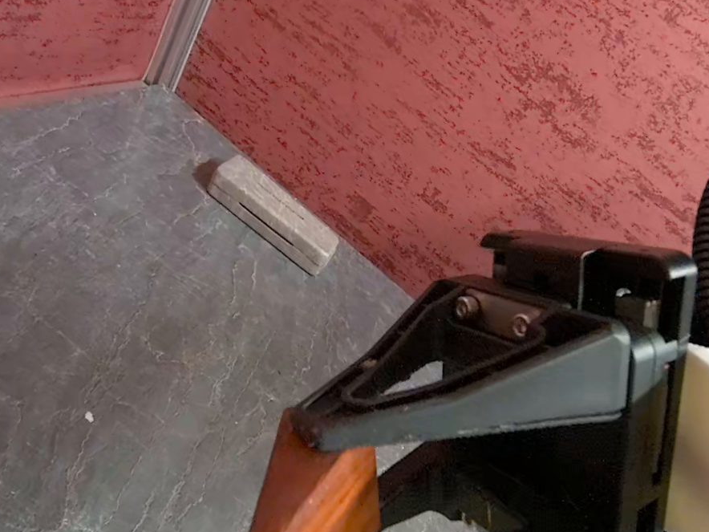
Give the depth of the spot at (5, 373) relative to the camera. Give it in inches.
13.3 inches.
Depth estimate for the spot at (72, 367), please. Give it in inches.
14.6 inches.
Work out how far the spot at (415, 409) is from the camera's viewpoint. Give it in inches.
4.9 inches.
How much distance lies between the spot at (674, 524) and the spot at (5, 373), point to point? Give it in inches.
14.5 inches.
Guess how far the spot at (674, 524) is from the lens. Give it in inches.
6.1 inches.
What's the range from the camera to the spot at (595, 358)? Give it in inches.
5.2 inches.
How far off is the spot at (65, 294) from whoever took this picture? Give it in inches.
16.2 inches.
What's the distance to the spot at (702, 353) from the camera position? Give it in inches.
5.9 inches.
